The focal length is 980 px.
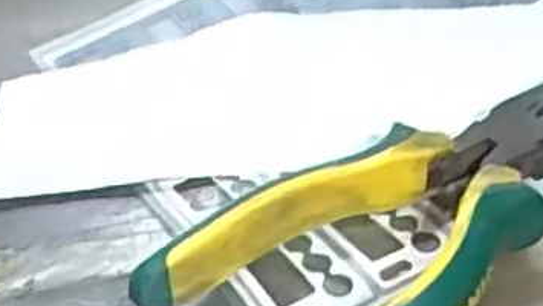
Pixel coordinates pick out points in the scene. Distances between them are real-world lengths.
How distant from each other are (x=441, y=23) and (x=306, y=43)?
0.05m

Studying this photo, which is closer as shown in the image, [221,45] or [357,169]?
[357,169]

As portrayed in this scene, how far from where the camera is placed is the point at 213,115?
1.366ft

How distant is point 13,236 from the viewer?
0.986 ft

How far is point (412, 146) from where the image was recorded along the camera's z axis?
0.29 metres

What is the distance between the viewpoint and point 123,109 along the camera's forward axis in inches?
15.61

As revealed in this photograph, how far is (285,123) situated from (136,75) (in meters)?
0.08

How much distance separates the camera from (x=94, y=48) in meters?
0.36

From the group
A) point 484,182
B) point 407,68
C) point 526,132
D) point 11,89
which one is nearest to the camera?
point 484,182

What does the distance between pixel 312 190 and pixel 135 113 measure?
14.1 cm

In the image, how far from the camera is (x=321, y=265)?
28.3 cm

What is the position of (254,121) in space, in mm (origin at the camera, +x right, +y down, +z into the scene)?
(-7, -14, 425)

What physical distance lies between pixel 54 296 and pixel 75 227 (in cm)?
2.9

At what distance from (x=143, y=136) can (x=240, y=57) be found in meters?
0.07

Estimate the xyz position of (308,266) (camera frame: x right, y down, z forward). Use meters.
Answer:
(0.011, 0.033, 0.284)

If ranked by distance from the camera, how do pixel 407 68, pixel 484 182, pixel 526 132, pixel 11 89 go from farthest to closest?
pixel 407 68 → pixel 11 89 → pixel 526 132 → pixel 484 182

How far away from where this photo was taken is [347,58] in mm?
393

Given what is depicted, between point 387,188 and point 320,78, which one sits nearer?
point 387,188

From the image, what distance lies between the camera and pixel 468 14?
37.0cm

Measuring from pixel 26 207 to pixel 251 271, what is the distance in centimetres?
7.9

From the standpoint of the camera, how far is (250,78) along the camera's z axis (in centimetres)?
39.4

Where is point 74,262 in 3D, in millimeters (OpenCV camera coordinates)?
(-59, 33, 290)
